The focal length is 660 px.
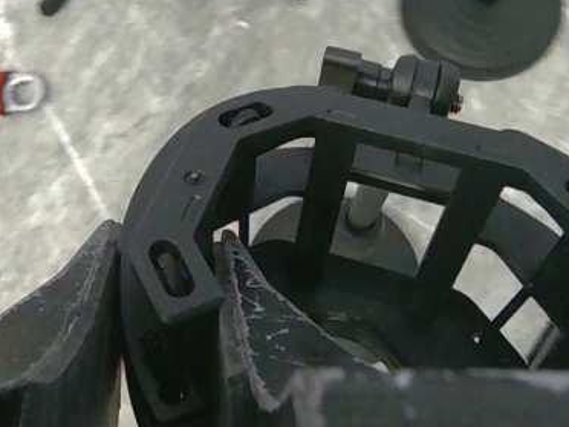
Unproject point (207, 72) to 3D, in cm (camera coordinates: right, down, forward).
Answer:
(-5.7, -10.2, 47.1)

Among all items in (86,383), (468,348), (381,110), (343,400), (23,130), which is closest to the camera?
(343,400)

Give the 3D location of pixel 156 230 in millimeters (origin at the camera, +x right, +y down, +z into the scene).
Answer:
(-23, 3, 119)

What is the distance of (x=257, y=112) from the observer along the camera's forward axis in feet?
0.47

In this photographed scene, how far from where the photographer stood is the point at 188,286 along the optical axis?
4.60 inches

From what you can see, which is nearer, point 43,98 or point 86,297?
point 86,297

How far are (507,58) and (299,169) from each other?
34.2cm

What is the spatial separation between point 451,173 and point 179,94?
33.8cm

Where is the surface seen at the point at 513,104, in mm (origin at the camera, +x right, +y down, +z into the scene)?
(154, -75, 466)

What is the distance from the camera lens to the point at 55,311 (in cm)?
9.2

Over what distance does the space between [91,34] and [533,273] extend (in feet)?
1.33

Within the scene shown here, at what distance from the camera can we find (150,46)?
0.48 m

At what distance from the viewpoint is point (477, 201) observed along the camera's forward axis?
15.4 cm

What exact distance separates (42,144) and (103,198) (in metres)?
0.06

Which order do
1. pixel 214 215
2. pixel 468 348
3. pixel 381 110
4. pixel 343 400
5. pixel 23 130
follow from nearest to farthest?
pixel 343 400
pixel 214 215
pixel 381 110
pixel 468 348
pixel 23 130

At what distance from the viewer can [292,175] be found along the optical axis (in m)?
0.16

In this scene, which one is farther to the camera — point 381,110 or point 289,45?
point 289,45

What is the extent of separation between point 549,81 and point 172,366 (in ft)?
1.39

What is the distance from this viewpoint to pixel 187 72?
1.545 feet

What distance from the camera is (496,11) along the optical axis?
0.46 m

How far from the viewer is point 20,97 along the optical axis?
1.527 ft

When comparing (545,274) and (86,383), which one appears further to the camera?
(545,274)

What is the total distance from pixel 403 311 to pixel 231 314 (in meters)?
0.10
